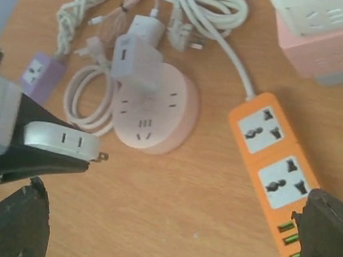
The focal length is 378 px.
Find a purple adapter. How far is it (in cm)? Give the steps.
Pixel: (40, 73)
Edge pixels: (27, 68), (56, 86)
Apparent size = √((56 - 27)² + (86 - 68)²) = 34 px
Real size ≈ 5.3 cm
Distance = focal length · real size / apparent size = 378 · 5.3 / 34 = 58.9 cm
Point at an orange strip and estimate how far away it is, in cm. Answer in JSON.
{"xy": [274, 179], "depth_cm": 30.5}
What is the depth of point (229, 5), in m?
0.433
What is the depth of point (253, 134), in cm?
33.2
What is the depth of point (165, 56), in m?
0.466
